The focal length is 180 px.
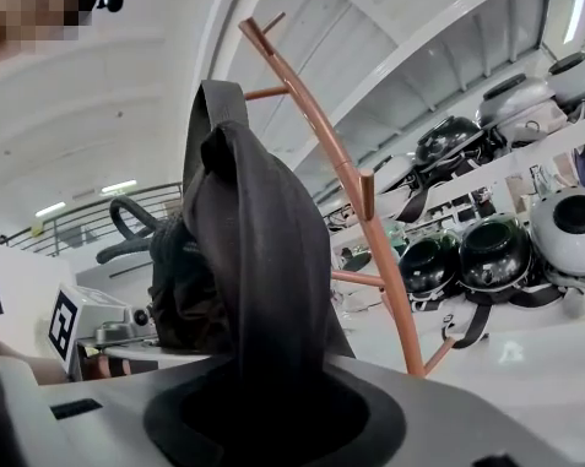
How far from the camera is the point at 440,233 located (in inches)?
35.00

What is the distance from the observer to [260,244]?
0.08 metres

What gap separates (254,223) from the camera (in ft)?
0.26

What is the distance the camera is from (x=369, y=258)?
3.548ft

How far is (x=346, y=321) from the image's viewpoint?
3.410ft

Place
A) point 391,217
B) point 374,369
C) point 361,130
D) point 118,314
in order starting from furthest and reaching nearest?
1. point 361,130
2. point 391,217
3. point 118,314
4. point 374,369

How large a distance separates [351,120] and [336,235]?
1.841 feet

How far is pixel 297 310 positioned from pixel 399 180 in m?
0.90

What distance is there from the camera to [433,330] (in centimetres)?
60.3

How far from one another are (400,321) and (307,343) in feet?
1.14

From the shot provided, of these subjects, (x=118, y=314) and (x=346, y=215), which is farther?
(x=346, y=215)

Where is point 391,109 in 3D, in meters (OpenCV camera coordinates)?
(0.525, -0.661, 0.862)

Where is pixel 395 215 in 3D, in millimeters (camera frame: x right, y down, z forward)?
(359, -70, 619)

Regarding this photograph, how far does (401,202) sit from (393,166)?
31.2 cm

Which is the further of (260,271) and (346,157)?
(346,157)

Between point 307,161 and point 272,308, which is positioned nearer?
point 272,308

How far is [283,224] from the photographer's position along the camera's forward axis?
0.08 m

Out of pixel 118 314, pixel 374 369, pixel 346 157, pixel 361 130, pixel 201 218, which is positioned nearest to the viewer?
pixel 374 369

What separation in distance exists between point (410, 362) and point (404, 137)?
1.38 meters

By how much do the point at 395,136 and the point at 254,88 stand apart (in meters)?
1.29

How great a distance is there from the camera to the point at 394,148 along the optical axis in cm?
125.6

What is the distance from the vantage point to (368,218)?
0.33 m

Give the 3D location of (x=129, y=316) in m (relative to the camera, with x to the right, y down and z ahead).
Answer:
(-0.196, 0.095, 0.161)
